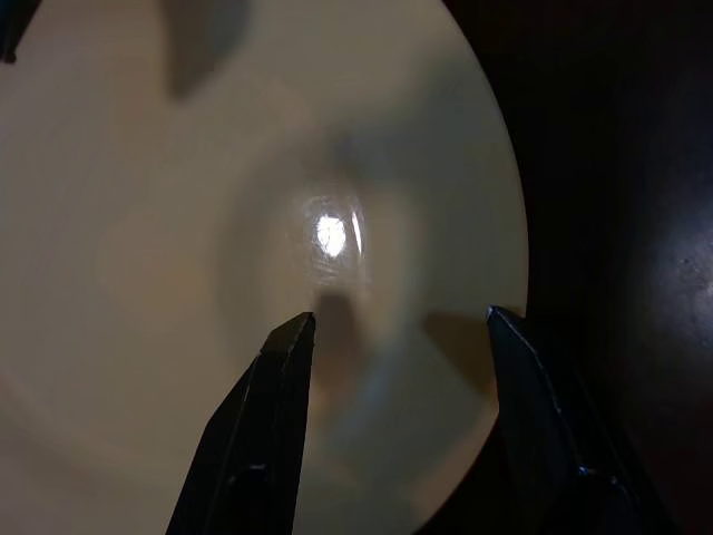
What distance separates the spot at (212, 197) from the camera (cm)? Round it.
Looks like 13cm.
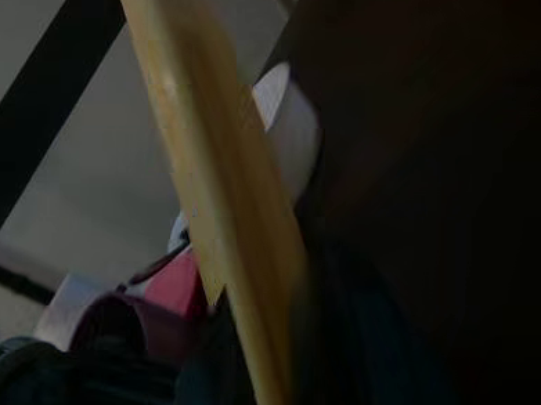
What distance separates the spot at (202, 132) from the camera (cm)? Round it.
Looks like 7cm.
